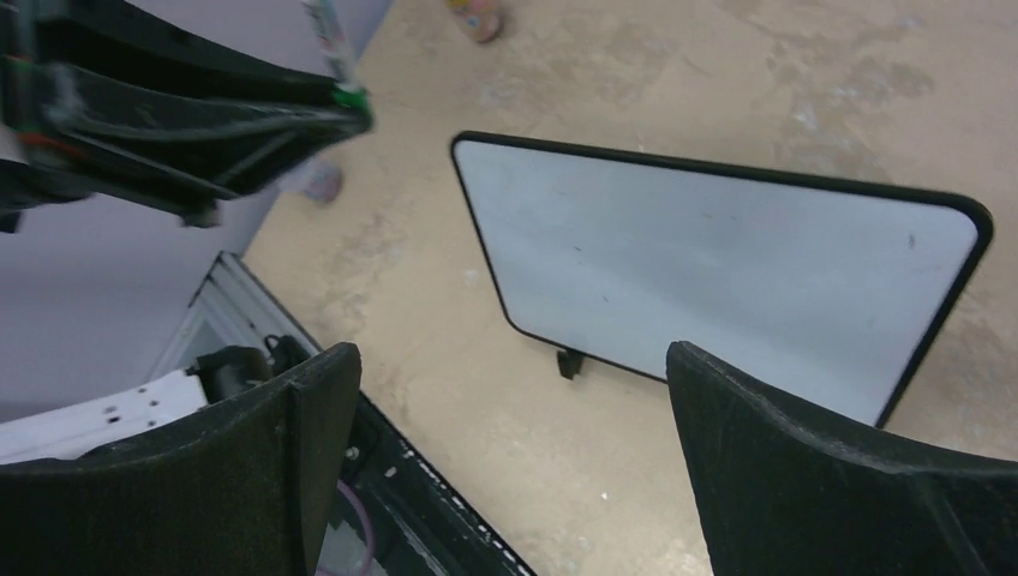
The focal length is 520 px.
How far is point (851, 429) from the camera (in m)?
0.085
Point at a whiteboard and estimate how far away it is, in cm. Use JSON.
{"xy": [720, 258], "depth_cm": 30.3}
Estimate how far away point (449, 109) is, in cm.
60.8
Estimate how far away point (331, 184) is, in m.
0.652
